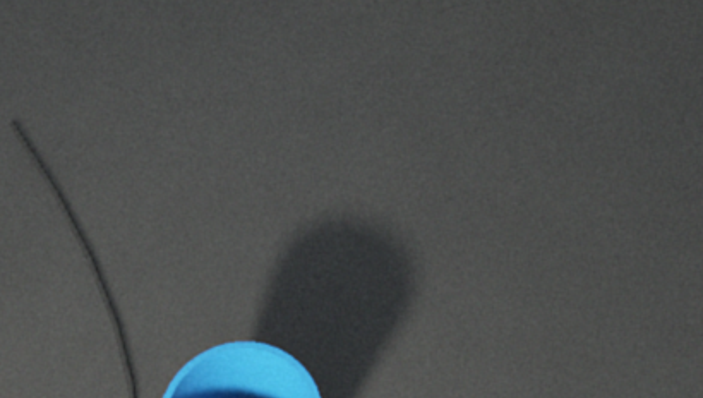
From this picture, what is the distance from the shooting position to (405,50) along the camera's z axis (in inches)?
22.04

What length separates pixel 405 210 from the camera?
1.625ft

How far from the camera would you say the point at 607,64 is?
554mm

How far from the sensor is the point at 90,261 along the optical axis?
1.548 feet

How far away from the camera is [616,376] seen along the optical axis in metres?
0.443

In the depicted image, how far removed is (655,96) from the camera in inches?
21.26

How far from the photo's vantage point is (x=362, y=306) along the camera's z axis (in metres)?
0.463
